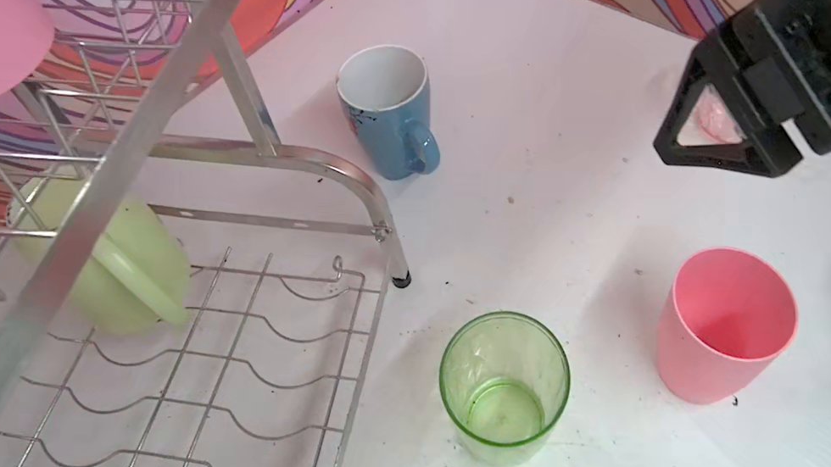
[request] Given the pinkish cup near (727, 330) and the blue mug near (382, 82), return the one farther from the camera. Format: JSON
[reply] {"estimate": "blue mug"}
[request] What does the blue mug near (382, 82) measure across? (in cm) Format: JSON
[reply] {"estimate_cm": 7.1}
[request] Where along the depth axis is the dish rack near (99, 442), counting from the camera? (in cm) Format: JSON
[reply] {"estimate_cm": 43.4}
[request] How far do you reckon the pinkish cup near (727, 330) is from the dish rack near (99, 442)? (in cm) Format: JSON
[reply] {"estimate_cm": 48.9}
